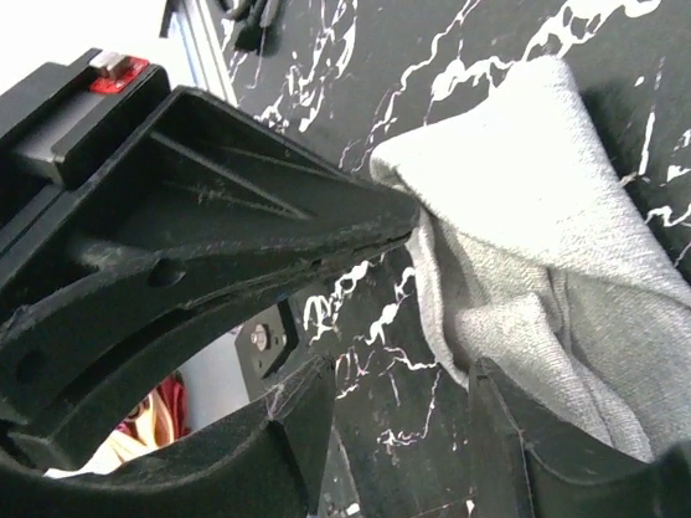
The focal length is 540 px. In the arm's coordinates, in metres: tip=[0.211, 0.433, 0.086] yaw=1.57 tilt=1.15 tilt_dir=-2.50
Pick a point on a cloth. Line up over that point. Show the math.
Cloth: at (555, 292)
Going straight down, the gripper lands at: (552, 347)
Error right in the image: about 0.016 m
Error up in the image: about 0.020 m
Image right, in the arm's axes = (cos(yaw), sin(yaw)) = (cos(1.57), sin(1.57)) = (0.001, 1.000)
Image up, in the arm's axes = (-sin(yaw), cos(yaw)) = (-1.000, 0.001)
Move = error right * image right + error up * image up = 0.016 * (0.001, 1.000) + 0.020 * (-1.000, 0.001) = (-0.020, 0.016) m
New position = tip + move = (0.211, 0.433) + (-0.020, 0.016) = (0.191, 0.449) m
Distance to move = sqrt((-0.020)^2 + 0.016^2) = 0.026 m
Lined up before the move (within 0.02 m)? 0.026 >= 0.02, so no
